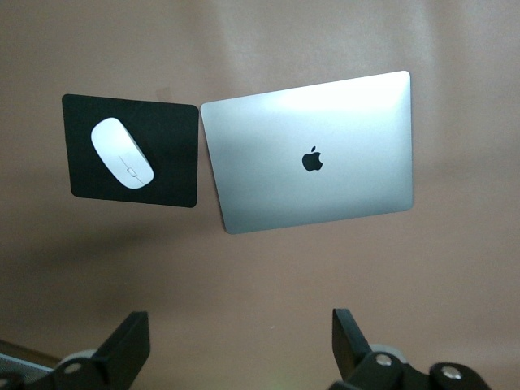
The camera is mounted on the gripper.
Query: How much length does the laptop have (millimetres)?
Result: 303 mm.
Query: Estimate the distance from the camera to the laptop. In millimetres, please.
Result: 477 mm.
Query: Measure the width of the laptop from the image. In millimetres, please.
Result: 210 mm.
